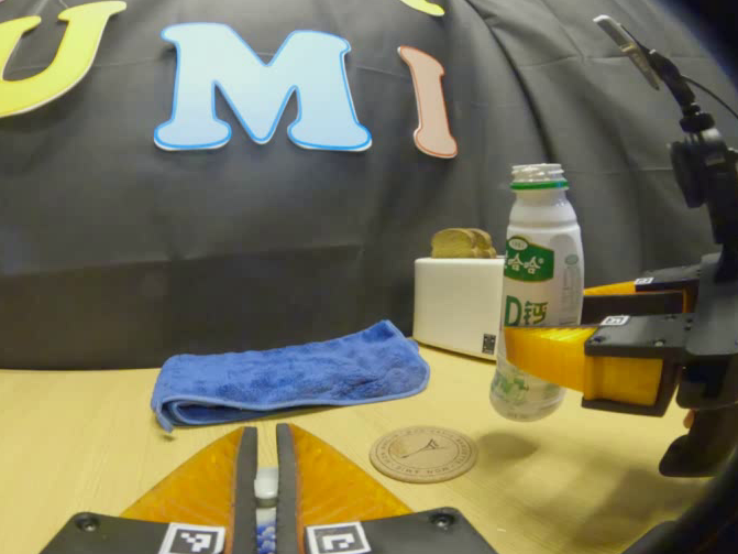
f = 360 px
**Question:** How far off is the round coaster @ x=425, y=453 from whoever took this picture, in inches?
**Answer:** 10.2 in

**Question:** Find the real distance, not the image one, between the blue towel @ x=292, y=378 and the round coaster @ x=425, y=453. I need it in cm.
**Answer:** 19.5 cm

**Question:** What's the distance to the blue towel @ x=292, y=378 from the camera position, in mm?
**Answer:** 391 mm

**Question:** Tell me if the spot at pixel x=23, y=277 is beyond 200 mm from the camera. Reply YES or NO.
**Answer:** YES

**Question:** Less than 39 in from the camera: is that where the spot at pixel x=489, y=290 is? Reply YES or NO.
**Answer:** YES

